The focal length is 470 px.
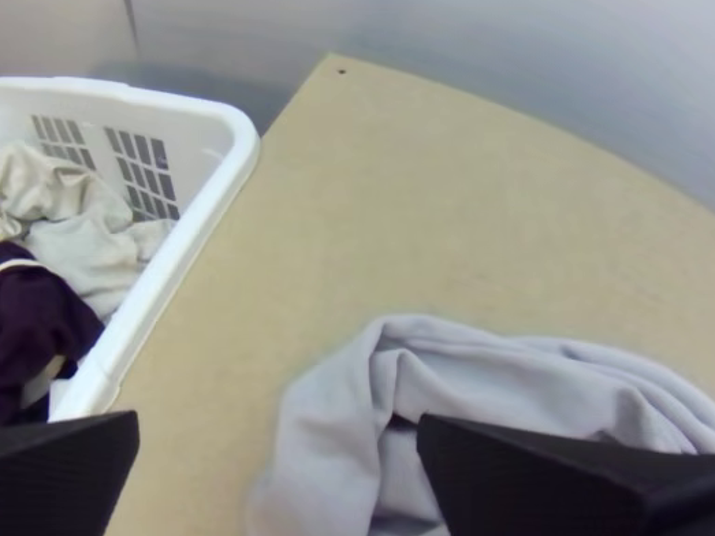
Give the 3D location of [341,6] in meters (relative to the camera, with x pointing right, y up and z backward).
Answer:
(-0.008, 0.315, -0.506)

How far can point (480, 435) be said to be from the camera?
83 mm

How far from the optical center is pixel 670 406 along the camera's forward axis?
7.00 inches

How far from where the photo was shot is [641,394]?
171 mm

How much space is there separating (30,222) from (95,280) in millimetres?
148

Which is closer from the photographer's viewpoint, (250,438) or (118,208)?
(250,438)

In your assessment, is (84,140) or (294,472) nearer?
(294,472)

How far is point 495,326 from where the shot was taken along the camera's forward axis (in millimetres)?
282

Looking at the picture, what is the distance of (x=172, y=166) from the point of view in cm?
40.1

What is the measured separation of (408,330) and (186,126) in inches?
11.37

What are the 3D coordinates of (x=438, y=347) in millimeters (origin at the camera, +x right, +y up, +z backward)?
(29, -28, -166)

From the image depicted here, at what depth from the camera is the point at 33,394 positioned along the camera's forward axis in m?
0.325

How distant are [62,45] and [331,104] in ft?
2.275

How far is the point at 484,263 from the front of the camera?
30.6 centimetres

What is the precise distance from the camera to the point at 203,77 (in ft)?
2.208

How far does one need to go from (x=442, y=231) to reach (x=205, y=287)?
0.159m

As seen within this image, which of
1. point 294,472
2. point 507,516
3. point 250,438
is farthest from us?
point 250,438

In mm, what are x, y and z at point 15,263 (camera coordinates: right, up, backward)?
(-295, 10, -333)

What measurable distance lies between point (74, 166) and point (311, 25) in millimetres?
333

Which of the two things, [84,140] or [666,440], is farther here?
[84,140]

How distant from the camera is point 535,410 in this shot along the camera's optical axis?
16.6 cm

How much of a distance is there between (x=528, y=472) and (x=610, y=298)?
0.925ft

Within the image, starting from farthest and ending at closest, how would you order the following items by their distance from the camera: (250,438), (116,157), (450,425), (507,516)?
1. (116,157)
2. (250,438)
3. (450,425)
4. (507,516)
